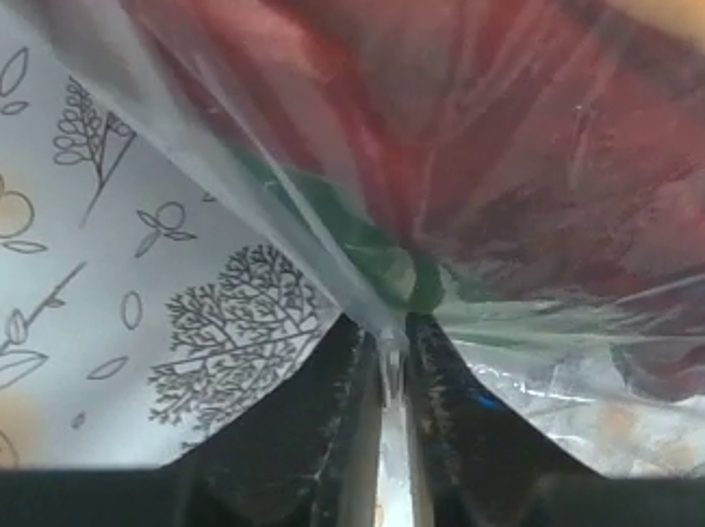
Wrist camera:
How far is pixel [3, 55] to pixel [59, 339], in millimetres?
53 mm
Let me know the depth of pixel [3, 55]. Use millimetres.
151 mm
What's the range from the camera to pixel [664, 419], in millimetres?
271 mm
Please tell me the depth of pixel [137, 267] as seen from the camera. Use millimetres.
171 mm
What distance separates pixel [59, 339] from the camera, in millimetres?
166 mm
